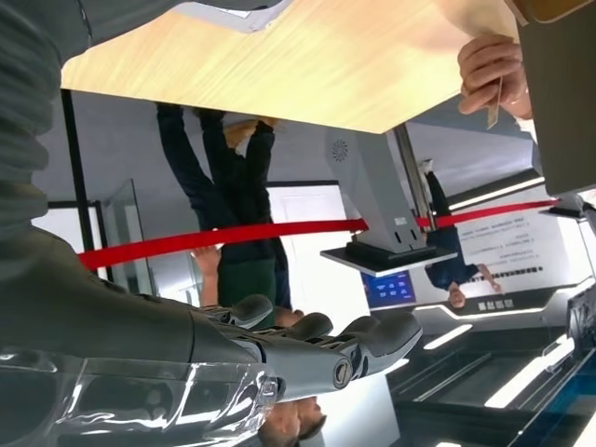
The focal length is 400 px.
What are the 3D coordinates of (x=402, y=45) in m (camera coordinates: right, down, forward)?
(0.125, -0.213, 0.473)

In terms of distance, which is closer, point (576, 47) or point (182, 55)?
point (576, 47)

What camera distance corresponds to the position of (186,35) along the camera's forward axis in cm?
38.9

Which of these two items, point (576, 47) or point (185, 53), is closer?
point (576, 47)

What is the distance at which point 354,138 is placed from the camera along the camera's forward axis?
158.4 cm

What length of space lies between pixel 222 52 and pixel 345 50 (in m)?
0.142

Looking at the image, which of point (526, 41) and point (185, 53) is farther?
point (185, 53)

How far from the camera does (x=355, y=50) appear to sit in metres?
0.468

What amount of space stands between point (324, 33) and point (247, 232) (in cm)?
95.5

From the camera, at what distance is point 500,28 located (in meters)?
0.469

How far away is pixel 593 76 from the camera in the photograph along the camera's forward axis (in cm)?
26.1

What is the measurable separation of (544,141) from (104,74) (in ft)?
1.363

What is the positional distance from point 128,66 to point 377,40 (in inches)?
10.69

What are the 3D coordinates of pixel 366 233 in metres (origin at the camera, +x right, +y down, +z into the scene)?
(0.273, 0.039, 1.580)

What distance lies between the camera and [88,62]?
402 millimetres

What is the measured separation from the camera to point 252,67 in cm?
46.7

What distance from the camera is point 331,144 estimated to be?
1.700 meters

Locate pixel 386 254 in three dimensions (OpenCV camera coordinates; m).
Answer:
(0.330, 0.115, 1.468)

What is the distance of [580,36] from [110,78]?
0.430 meters

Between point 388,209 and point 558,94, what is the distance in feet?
4.174

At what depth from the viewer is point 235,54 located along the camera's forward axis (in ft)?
1.429
